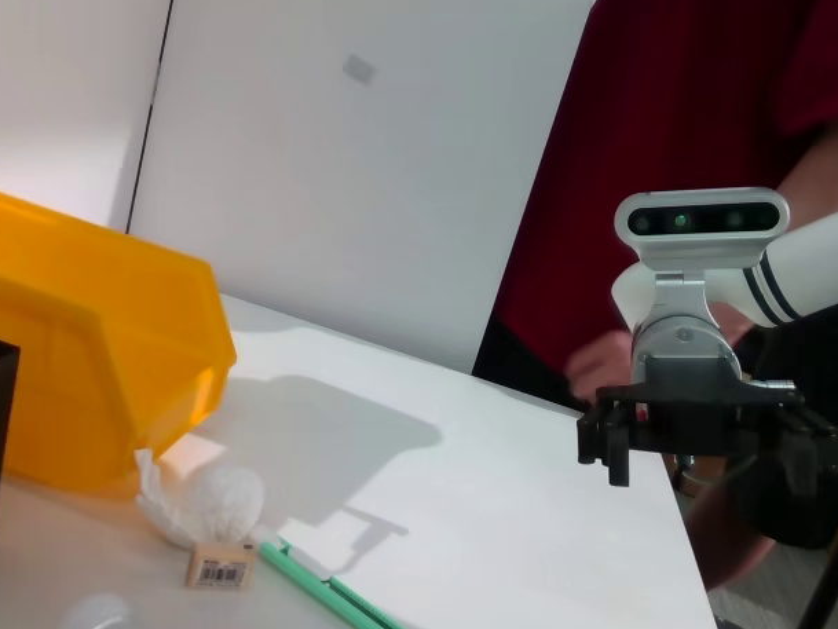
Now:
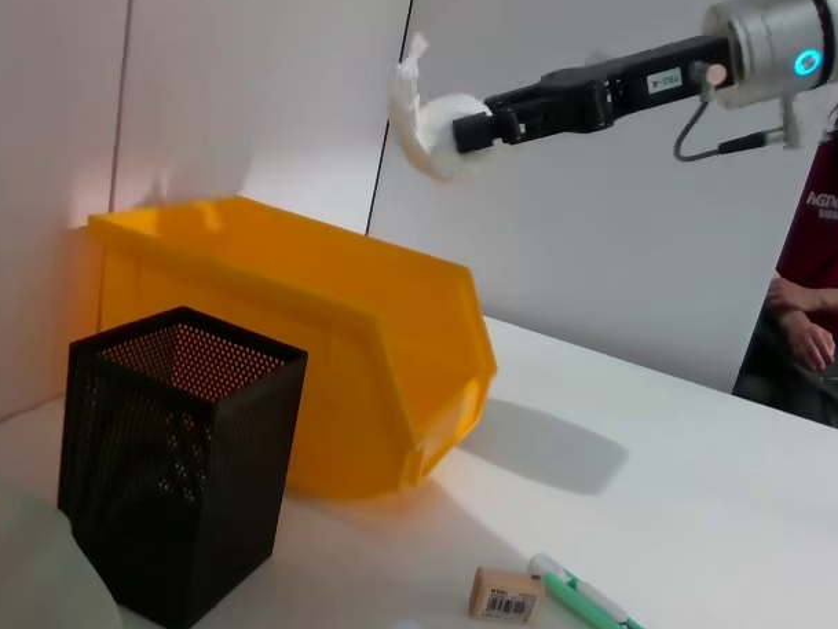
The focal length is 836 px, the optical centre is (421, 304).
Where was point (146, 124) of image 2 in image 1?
out of view
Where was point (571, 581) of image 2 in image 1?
[285, 548]
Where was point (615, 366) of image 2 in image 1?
[363, 351]
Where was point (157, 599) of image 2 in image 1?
out of view
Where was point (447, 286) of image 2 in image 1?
[186, 280]
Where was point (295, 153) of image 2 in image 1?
[39, 137]
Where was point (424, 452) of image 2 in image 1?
[148, 441]
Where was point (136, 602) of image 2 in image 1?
out of view
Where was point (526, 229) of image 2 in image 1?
[285, 220]
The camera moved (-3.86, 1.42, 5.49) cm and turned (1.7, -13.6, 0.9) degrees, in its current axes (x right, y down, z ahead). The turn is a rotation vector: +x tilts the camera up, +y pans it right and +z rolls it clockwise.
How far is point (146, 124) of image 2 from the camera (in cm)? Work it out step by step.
Same point in image 1: out of view, so can't triangulate
Estimated depth ≈ 52.1 cm
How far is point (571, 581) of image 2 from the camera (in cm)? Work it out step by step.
Same point in image 1: (285, 548)
Lens distortion: small
Without the rotation = (285, 548) rotated by (-1.7, 13.6, -0.9) degrees = (488, 573)
Parallax in x = 488 - 571 = -83 px
Pixels from centre = 488 - 421 = 67 px
Depth = (focal length * move right - pixels from centre * move ahead) / parallax = (836 * (-3.86) - 67 * 5.49) / (-83) = (-3226.96 - 367.83) / (-83) = -3594.79 / (-83) = 43.3 cm
